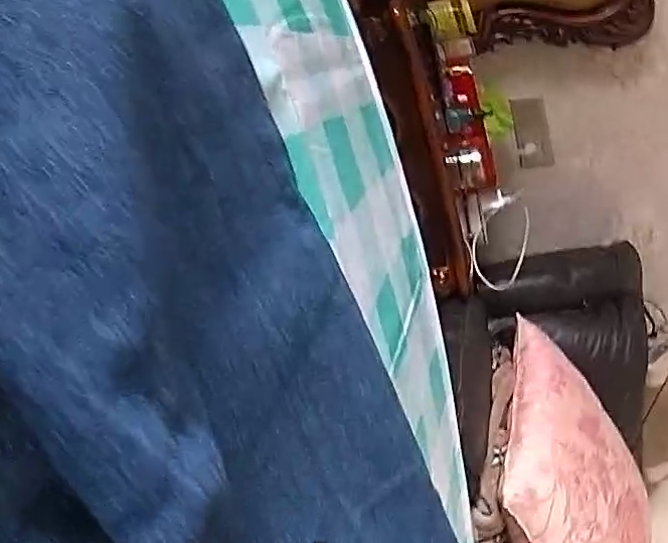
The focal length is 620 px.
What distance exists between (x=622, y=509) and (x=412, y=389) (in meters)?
0.81

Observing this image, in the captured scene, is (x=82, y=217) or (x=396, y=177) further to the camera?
(x=396, y=177)

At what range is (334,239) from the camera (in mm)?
318

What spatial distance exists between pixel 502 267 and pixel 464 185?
0.23m

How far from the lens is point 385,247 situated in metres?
0.43

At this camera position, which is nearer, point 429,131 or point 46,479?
point 46,479

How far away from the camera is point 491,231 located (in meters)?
1.41

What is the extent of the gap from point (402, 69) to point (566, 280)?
61.9cm

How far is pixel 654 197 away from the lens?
1.47 meters

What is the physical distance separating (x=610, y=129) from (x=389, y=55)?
704mm

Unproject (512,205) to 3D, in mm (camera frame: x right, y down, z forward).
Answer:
(414, -165, 1399)

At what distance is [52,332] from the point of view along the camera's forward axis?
0.358 feet

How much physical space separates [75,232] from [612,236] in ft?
5.33

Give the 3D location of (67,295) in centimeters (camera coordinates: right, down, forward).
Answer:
(-5.2, 0.3, 11.4)

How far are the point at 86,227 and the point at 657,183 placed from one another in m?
1.62

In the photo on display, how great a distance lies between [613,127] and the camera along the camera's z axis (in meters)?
1.43

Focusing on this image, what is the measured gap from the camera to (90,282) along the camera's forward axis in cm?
11.9

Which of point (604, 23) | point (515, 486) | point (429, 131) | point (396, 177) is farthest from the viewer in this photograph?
point (604, 23)

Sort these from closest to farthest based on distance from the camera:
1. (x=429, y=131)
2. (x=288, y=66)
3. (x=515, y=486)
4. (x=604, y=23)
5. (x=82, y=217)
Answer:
(x=82, y=217)
(x=288, y=66)
(x=515, y=486)
(x=429, y=131)
(x=604, y=23)

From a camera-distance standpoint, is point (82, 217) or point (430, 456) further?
point (430, 456)

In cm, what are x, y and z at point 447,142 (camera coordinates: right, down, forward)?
(23.0, -26.2, 122.0)

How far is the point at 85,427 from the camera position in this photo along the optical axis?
11.0 cm

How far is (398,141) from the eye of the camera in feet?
3.67
